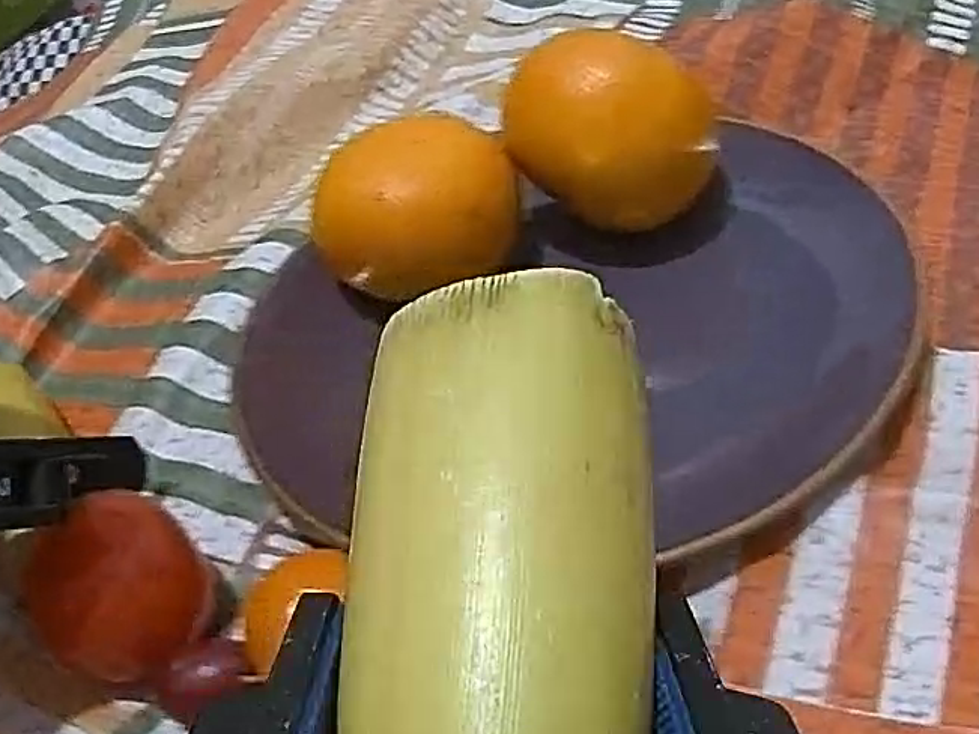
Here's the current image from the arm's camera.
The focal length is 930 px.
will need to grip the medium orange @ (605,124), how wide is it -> about 65 millimetres
